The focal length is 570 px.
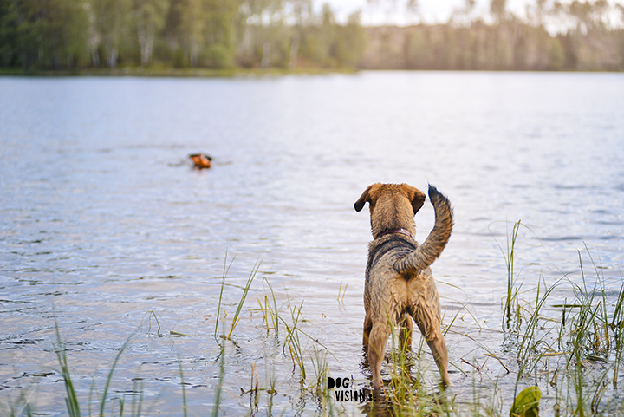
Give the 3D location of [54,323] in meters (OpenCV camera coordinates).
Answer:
(-2.64, 1.18, 5.80)

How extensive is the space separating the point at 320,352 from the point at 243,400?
105 centimetres

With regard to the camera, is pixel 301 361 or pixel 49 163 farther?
pixel 49 163

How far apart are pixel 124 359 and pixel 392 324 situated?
2504mm

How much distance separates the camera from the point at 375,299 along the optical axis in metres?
4.27

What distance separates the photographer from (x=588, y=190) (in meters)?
13.4

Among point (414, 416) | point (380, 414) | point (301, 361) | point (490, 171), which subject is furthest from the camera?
point (490, 171)

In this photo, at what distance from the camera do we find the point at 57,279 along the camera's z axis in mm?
7277

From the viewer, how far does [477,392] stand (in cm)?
425

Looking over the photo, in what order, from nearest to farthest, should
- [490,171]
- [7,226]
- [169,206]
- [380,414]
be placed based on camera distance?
[380,414] → [7,226] → [169,206] → [490,171]

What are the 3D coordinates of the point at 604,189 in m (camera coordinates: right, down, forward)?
(6.91, -0.45, 13.39)

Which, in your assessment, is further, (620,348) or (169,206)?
(169,206)

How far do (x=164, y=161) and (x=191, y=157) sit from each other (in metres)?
2.56

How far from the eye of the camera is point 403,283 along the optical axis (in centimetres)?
417

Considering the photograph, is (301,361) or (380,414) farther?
(301,361)

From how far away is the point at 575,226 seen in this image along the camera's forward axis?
10.1 metres

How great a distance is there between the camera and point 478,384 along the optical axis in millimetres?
4445

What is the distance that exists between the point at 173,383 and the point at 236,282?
2767mm

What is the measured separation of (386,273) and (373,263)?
37cm

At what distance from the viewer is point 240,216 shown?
444 inches

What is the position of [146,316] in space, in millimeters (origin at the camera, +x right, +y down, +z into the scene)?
(-1782, 1163, 6090)

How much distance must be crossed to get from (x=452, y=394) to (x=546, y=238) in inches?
232

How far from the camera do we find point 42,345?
529 centimetres
